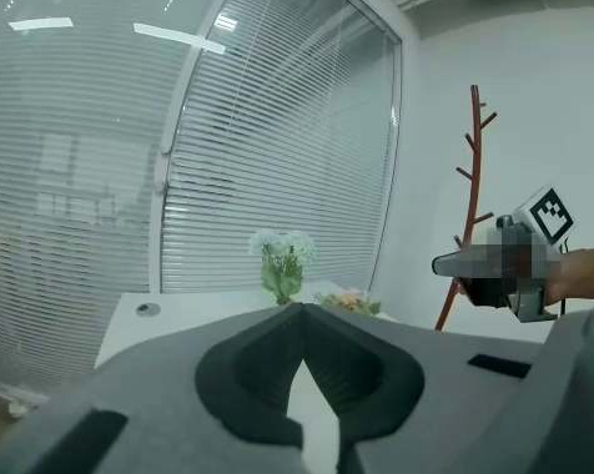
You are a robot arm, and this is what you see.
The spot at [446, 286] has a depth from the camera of 79.4 centimeters.
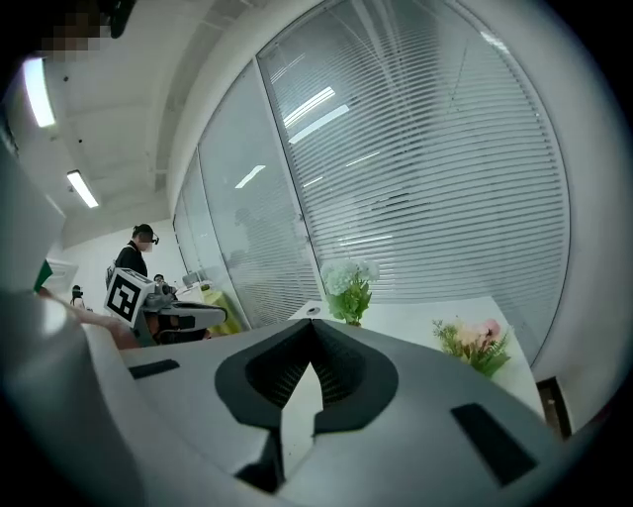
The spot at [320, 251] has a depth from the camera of 70.9 centimeters.
